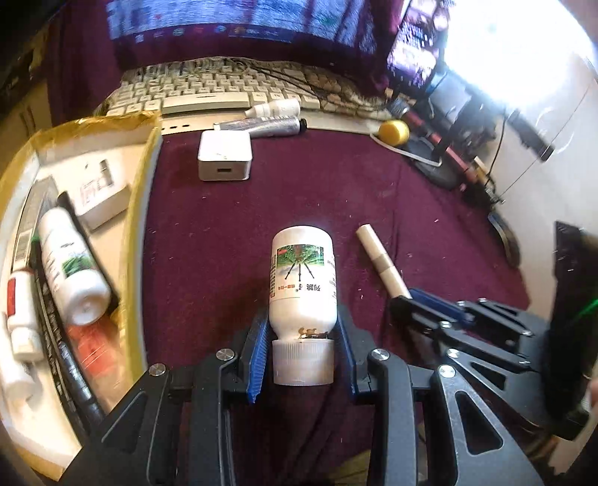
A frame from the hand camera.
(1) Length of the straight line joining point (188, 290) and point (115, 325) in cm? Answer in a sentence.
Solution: Measured in 3D, the distance from point (188, 290) to point (115, 325) is 5.7 cm.
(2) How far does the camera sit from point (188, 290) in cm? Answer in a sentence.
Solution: The camera is separated from point (188, 290) by 13.6 cm.
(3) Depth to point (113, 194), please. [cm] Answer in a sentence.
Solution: The estimated depth of point (113, 194) from the camera is 12.2 cm.
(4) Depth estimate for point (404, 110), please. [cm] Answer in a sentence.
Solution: The estimated depth of point (404, 110) from the camera is 35.4 cm.
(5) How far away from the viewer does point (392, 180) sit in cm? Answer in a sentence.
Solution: The range from the camera to point (392, 180) is 25.8 cm.
